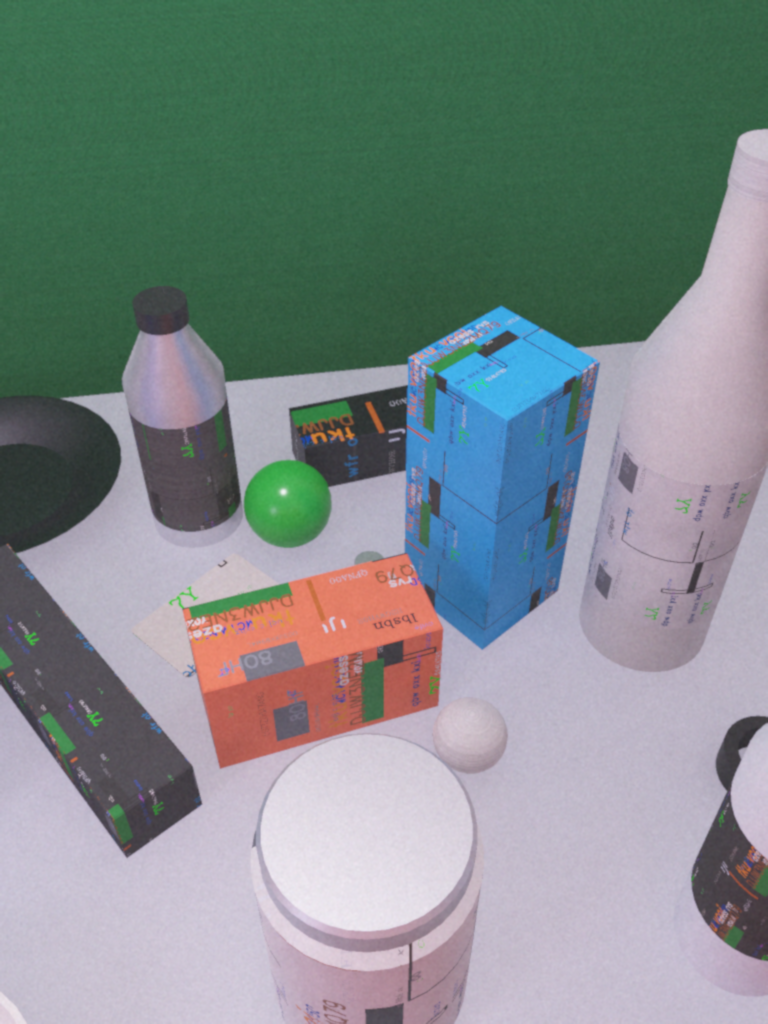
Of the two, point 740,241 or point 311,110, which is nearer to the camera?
point 740,241

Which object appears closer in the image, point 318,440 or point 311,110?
point 318,440

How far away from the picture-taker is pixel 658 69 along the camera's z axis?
0.788 meters

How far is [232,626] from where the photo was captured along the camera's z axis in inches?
20.58

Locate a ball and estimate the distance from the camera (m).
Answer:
[287, 503], 0.621 m

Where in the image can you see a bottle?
[688,447]

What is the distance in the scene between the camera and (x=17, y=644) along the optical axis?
1.820 ft

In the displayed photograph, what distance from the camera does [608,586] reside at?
1.847ft

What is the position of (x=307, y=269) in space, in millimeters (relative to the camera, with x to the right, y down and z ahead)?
(-65, -207, 862)

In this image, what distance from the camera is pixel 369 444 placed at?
68.5 cm

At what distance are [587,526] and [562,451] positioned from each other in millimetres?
153

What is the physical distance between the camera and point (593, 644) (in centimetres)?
60.1

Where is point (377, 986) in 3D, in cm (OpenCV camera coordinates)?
(-0.2, 17.1, 36.3)

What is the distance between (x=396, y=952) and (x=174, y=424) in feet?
1.102

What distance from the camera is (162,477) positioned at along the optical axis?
0.619 metres

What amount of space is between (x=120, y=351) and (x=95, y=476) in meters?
0.233

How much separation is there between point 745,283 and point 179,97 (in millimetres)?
485

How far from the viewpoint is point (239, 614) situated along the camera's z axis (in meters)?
0.529
